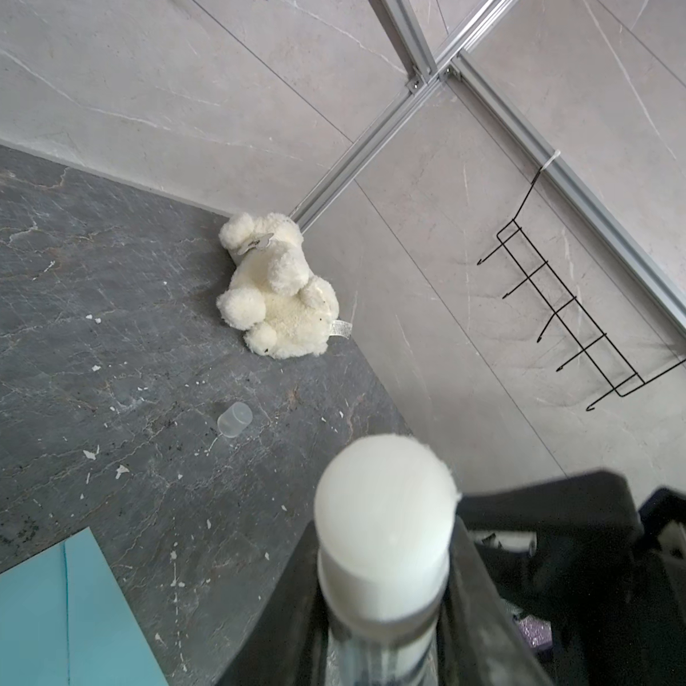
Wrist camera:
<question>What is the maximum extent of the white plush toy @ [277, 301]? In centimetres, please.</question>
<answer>roughly 20.7 cm</answer>
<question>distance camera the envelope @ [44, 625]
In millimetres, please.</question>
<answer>roughly 217 mm</answer>
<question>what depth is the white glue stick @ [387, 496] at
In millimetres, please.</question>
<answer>roughly 61 mm</answer>
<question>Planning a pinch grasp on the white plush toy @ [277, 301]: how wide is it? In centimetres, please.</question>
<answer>roughly 13.3 cm</answer>
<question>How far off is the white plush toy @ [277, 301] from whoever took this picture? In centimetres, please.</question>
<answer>roughly 50.0 cm</answer>
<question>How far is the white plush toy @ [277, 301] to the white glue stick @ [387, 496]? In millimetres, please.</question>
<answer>roughly 464 mm</answer>
